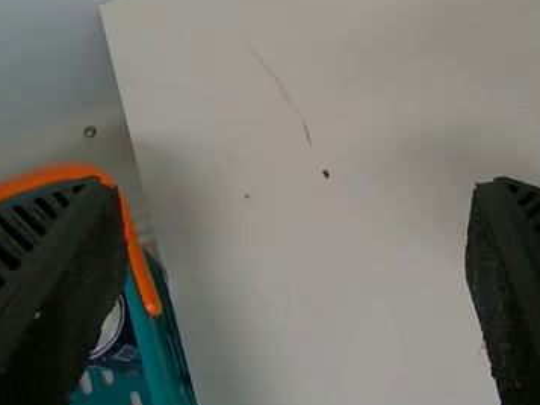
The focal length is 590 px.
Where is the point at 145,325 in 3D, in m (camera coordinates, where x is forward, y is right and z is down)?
(0.345, -0.067, 0.067)

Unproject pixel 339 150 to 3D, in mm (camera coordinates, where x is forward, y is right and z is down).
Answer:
(422, 51, -38)

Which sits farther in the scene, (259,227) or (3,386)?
(259,227)

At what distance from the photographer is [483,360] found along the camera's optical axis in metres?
0.360

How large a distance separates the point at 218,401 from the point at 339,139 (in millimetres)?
191

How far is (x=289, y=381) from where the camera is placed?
1.252 ft

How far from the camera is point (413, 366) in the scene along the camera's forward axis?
368mm

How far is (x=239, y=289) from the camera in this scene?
1.333 ft

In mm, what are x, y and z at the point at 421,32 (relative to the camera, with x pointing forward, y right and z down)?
(438, 117, -132)

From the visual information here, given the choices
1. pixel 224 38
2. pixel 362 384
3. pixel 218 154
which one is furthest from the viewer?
pixel 224 38

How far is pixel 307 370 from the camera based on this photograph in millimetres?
381

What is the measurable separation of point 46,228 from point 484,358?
31.9cm

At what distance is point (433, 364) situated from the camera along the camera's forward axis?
1.200 feet

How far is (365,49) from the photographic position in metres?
0.444

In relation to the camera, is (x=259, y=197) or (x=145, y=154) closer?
(x=259, y=197)

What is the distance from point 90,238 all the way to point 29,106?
545 mm

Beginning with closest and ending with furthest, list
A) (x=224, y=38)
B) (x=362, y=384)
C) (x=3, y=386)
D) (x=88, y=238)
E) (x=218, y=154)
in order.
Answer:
(x=3, y=386), (x=88, y=238), (x=362, y=384), (x=218, y=154), (x=224, y=38)

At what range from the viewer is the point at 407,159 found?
0.410 metres

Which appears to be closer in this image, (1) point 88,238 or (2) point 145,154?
(1) point 88,238

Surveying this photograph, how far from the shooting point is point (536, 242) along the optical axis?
0.095m

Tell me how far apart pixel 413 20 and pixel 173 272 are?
261mm

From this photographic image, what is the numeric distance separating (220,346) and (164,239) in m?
0.085

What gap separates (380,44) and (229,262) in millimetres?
199
